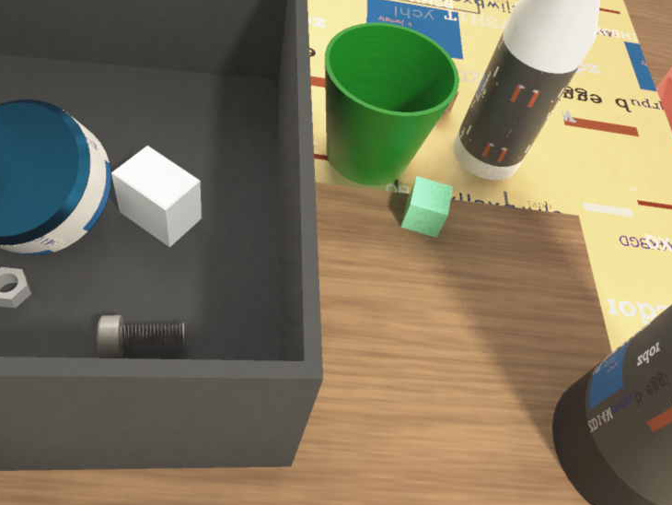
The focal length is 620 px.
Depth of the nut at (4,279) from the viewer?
35.0 cm
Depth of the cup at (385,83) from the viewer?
44.5 cm
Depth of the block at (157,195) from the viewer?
35.6 cm
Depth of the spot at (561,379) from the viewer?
38.0 cm
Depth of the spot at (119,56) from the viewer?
45.7 cm
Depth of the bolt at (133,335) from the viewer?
33.3 cm
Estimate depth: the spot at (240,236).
39.7 cm
